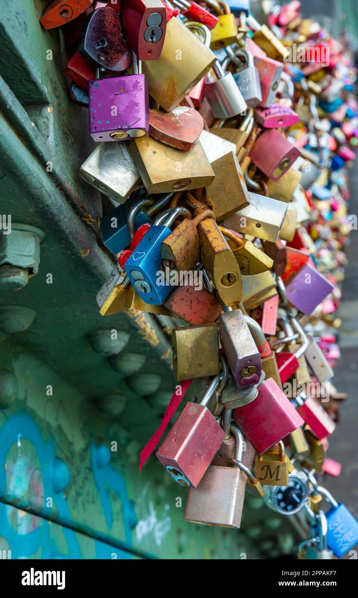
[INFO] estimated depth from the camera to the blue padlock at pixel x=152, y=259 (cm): 56.6
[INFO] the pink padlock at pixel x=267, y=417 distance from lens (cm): 61.1
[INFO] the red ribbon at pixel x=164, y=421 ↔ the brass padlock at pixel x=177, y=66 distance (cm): 22.8
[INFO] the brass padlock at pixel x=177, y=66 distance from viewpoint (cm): 58.7
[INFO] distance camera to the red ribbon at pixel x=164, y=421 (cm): 60.7
